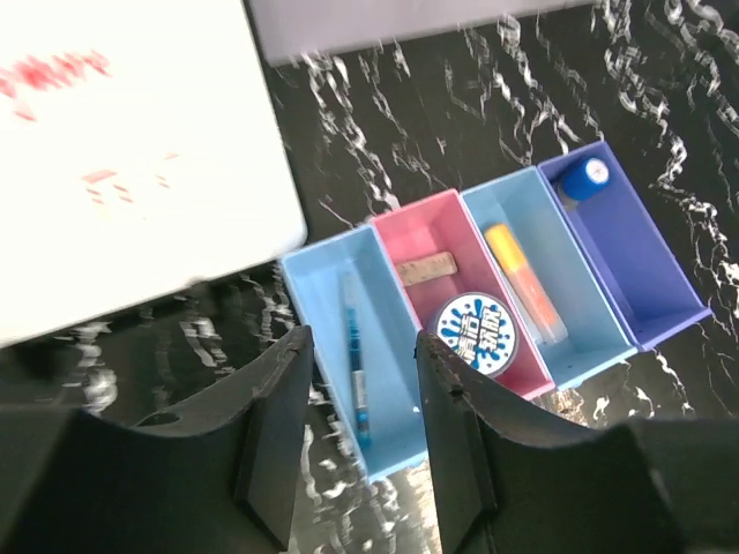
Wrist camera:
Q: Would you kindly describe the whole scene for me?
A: A row of blue, pink and purple open bins sits on a black surface with white marble-like veins, holding a few small items such as a round container with a blue splatter design. A large white board with reddish marks lies at the upper left. Two black gripper fingers reach in from the bottom of the view.
Q: Is it more than 10 cm from the camera to the whiteboard near column 116, row 150? Write 1 for yes and 0 for no.
A: 1
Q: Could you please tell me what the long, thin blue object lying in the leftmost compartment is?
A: It looks like a blue pen.
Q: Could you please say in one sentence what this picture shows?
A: The picture shows a black gripper over a row of colourful bins holding small items, next to a white board on a dark marbled surface.
Q: Length of the straight line joining the whiteboard near column 116, row 150 and the point at column 694, row 233?
A: 53.0 cm
Q: Along the viewing direction, how far away is the point at column 577, row 431?
A: 7.0 cm
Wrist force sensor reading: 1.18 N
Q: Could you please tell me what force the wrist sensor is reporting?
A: The wrist force sensor is reporting 1.18 N.
